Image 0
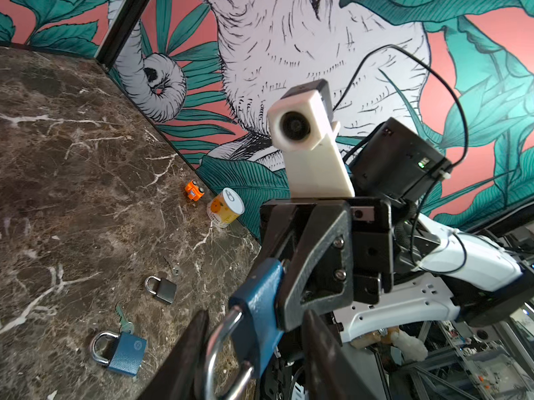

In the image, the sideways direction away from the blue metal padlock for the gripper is right.
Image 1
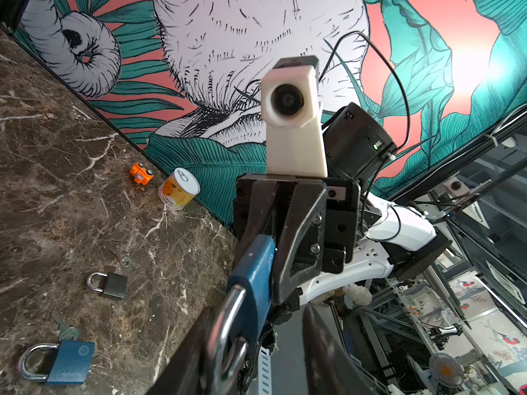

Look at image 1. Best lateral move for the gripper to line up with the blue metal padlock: left.
